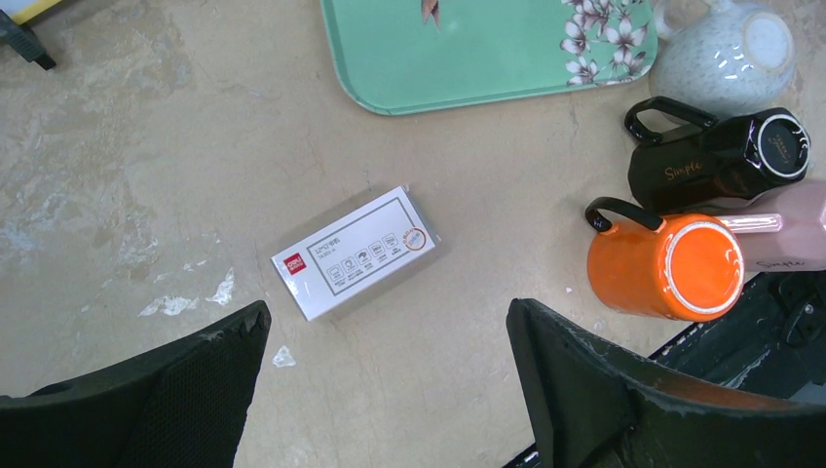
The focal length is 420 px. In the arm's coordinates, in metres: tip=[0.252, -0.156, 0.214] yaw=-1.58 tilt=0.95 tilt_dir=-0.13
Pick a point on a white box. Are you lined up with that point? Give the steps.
White box: at (356, 252)
Going straight down, the gripper lands at: (366, 295)
Error right in the image ≈ -0.010 m
Error up in the image ≈ 0.032 m
Image right, in the arm's axes = (cos(yaw), sin(yaw)) = (cos(-1.58), sin(-1.58)) = (-0.009, -1.000)
Image up, in the arm's axes = (-sin(yaw), cos(yaw)) = (1.000, -0.009)
Move = error right × image right + error up × image up = -0.010 × (-0.009, -1.000) + 0.032 × (1.000, -0.009) = (0.032, 0.010) m
Target = tip + move = (0.252, -0.156) + (0.032, 0.010) = (0.284, -0.146) m
Distance to move = √(0.032² + 0.010²) = 0.034 m
Lined up (within 0.02 m)? 0.034 ≥ 0.02, so no
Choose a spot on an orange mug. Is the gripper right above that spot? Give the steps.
Orange mug: at (667, 268)
Going straight down, the gripper lands at: (366, 295)
Error right in the image ≈ 0.215 m
Error up in the image ≈ 0.022 m
Image right, in the arm's axes = (cos(yaw), sin(yaw)) = (cos(-1.58), sin(-1.58)) = (-0.009, -1.000)
Image up, in the arm's axes = (-sin(yaw), cos(yaw)) = (1.000, -0.009)
Move = error right × image right + error up × image up = 0.215 × (-0.009, -1.000) + 0.022 × (1.000, -0.009) = (0.020, -0.215) m
Target = tip + move = (0.252, -0.156) + (0.020, -0.215) = (0.272, -0.371) m
Distance to move = √(0.020² + (-0.215)²) = 0.216 m
Lined up (within 0.02 m)? 0.216 ≥ 0.02, so no
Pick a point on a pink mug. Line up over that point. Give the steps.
Pink mug: at (794, 229)
Going straight down, the gripper lands at: (366, 295)
Error right in the image ≈ 0.323 m
Error up in the image ≈ 0.053 m
Image right, in the arm's axes = (cos(yaw), sin(yaw)) = (cos(-1.58), sin(-1.58)) = (-0.009, -1.000)
Image up, in the arm's axes = (-sin(yaw), cos(yaw)) = (1.000, -0.009)
Move = error right × image right + error up × image up = 0.323 × (-0.009, -1.000) + 0.053 × (1.000, -0.009) = (0.050, -0.323) m
Target = tip + move = (0.252, -0.156) + (0.050, -0.323) = (0.302, -0.479) m
Distance to move = √(0.050² + (-0.323)²) = 0.327 m
Lined up already (within 0.02 m)? 0.327 ≥ 0.02, so no
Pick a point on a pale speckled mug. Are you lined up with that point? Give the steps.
Pale speckled mug: at (726, 54)
Going straight down, the gripper lands at: (366, 295)
Error right in the image ≈ 0.279 m
Error up in the image ≈ 0.196 m
Image right, in the arm's axes = (cos(yaw), sin(yaw)) = (cos(-1.58), sin(-1.58)) = (-0.009, -1.000)
Image up, in the arm's axes = (-sin(yaw), cos(yaw)) = (1.000, -0.009)
Move = error right × image right + error up × image up = 0.279 × (-0.009, -1.000) + 0.196 × (1.000, -0.009) = (0.193, -0.281) m
Target = tip + move = (0.252, -0.156) + (0.193, -0.281) = (0.445, -0.437) m
Distance to move = √(0.193² + (-0.281)²) = 0.341 m
Lined up (within 0.02 m)? 0.341 ≥ 0.02, so no
